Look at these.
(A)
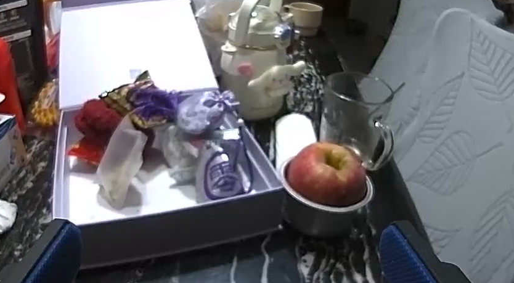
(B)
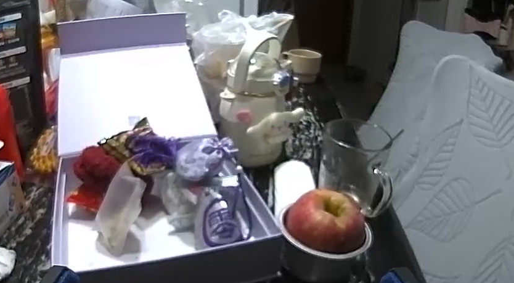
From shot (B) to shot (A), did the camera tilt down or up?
down
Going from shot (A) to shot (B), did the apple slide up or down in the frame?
down
